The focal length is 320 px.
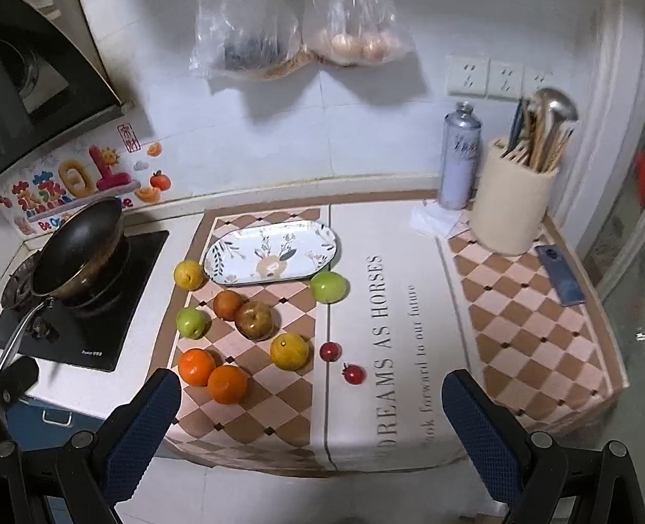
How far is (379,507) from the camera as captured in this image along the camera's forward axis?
0.866 m

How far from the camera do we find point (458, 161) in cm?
59.7

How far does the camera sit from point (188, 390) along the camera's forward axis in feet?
1.545

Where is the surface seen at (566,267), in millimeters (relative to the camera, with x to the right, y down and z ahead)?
(523, 3, 530)

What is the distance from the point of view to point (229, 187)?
2.518 feet

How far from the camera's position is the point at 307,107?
24.07 inches

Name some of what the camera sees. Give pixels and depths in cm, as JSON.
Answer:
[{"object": "black wok", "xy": [81, 245], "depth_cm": 67.0}, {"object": "empty oval patterned plate", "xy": [272, 259], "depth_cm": 64.2}, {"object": "phone", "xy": [559, 281], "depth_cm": 51.1}, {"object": "utensil holder", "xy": [513, 199], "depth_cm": 49.3}, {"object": "checkered mat", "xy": [518, 343], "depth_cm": 45.4}, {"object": "brown apple", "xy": [255, 320], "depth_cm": 49.2}]

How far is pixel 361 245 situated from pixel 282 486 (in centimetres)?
94.8

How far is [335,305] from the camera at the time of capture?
1.828 feet

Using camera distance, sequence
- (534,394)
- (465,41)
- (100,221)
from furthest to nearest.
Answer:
1. (100,221)
2. (465,41)
3. (534,394)

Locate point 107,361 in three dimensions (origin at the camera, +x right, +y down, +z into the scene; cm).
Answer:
(-44.0, 19.8, 51.5)

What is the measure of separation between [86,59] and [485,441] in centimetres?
69.9

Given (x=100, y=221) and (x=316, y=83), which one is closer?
(x=316, y=83)

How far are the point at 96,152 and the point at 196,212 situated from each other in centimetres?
34.0

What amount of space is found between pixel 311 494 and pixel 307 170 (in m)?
1.079

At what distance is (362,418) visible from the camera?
41.5cm

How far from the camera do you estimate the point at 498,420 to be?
7.2cm

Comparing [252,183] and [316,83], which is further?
[252,183]
